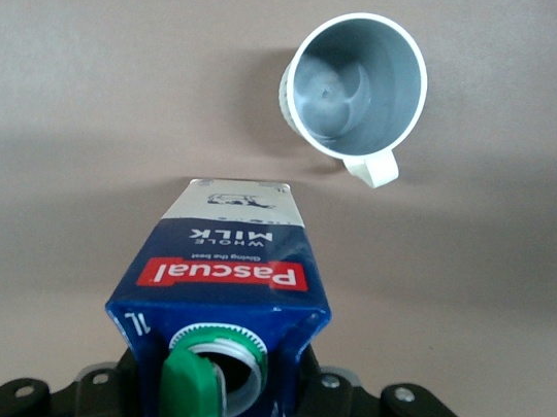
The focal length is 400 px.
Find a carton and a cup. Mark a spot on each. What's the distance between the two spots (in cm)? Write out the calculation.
Carton: at (221, 286), depth ≈ 13.3 cm
Cup: at (354, 79), depth ≈ 31.5 cm
Offset across the image ≈ 15.8 cm
Depth offset = 31.5 − 13.3 = 18.2 cm
Straight-line distance = √(offset across the image² + depth offset²) = √(15.8² + 18.2²) = 24.1 cm
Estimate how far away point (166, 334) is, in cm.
12.4
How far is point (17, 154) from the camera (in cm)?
33.5
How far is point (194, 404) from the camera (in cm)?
10.8
